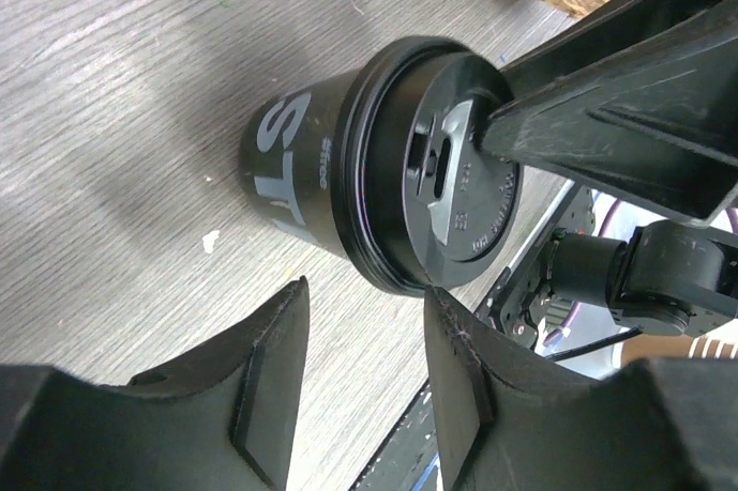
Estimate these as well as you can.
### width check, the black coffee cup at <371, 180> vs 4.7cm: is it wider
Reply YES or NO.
YES

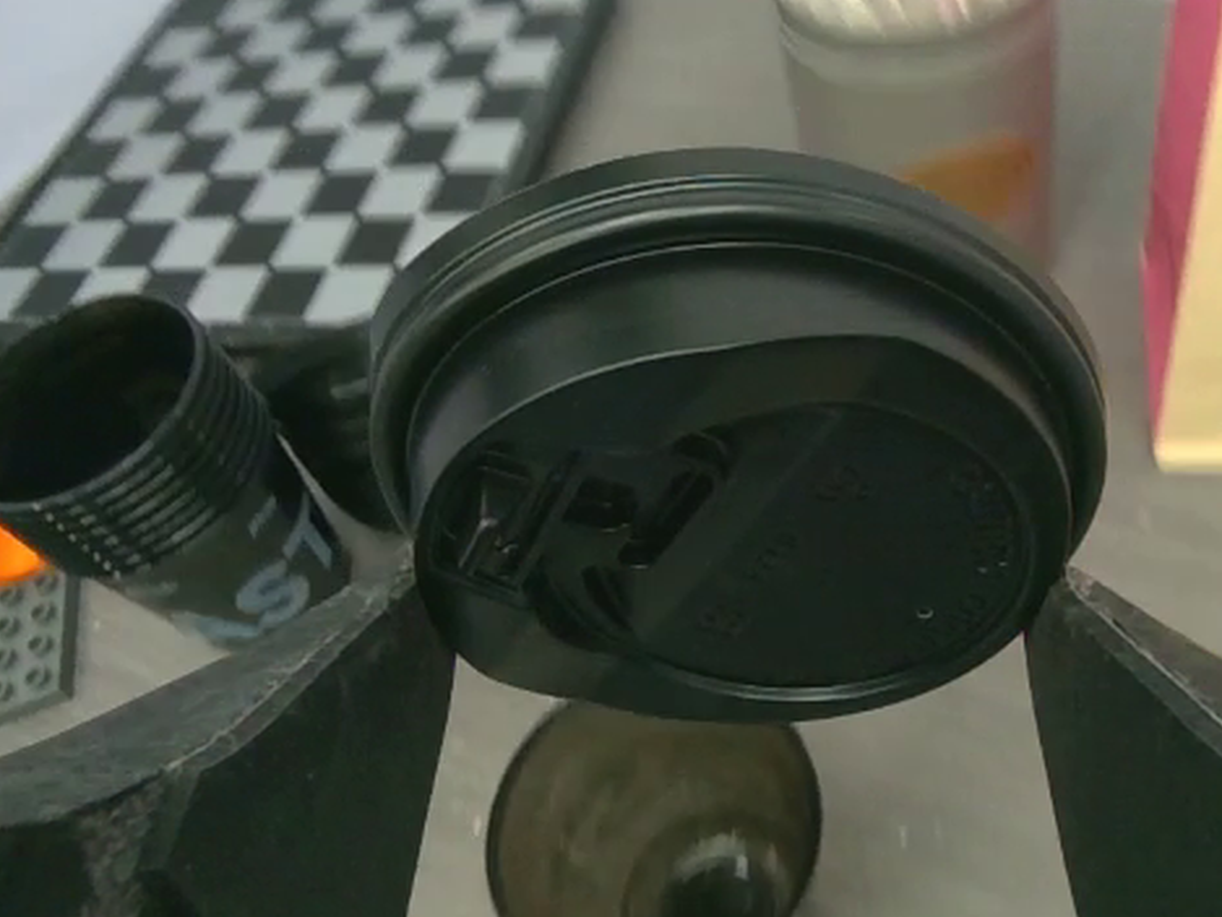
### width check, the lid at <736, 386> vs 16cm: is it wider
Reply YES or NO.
NO

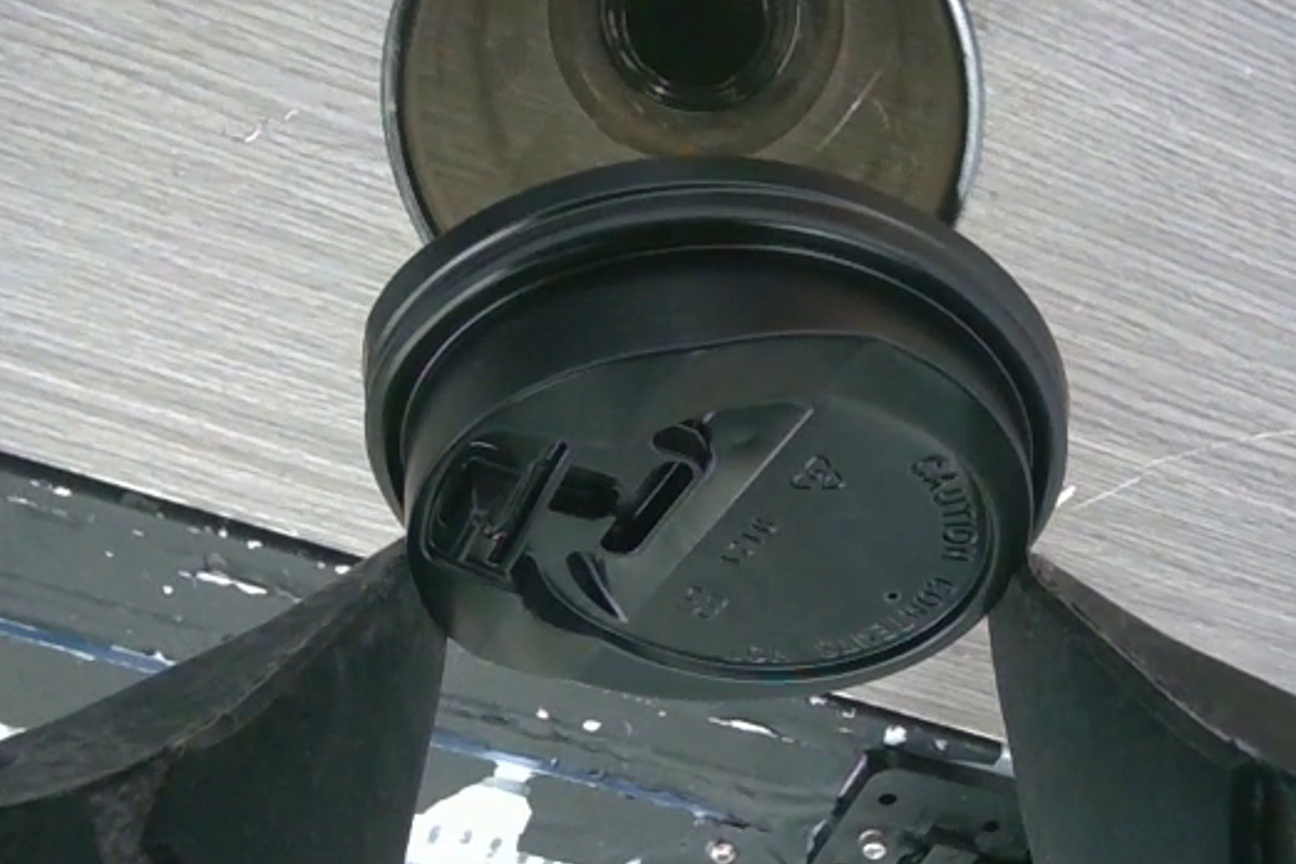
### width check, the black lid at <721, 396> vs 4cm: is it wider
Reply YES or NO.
YES

